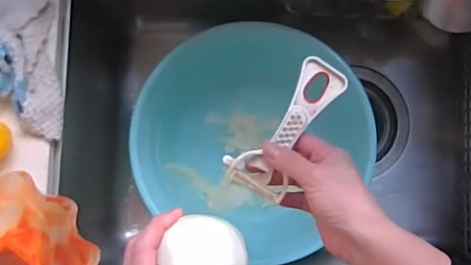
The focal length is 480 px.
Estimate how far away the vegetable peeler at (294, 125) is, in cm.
45.8
